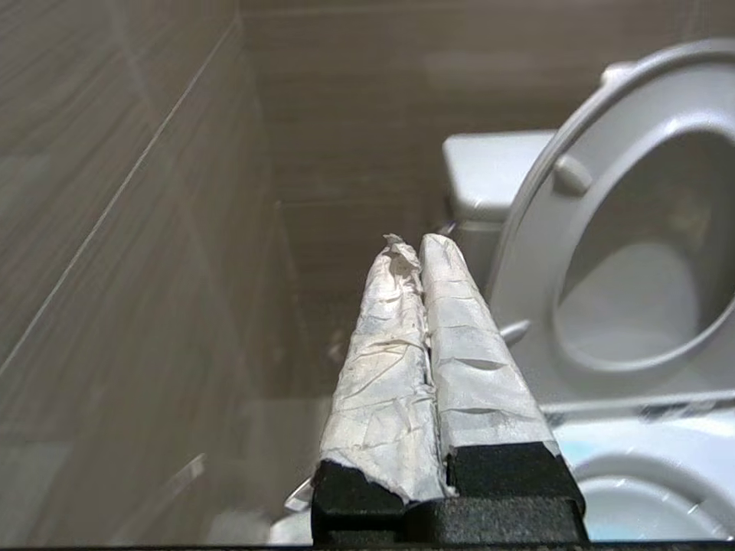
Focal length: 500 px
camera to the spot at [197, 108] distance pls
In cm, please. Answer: Around 50.1 cm.
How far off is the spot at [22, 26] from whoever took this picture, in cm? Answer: Around 25.8 cm.
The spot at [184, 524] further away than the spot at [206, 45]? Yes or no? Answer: No.
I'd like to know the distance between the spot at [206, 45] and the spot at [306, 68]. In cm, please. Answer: Around 21.2 cm.
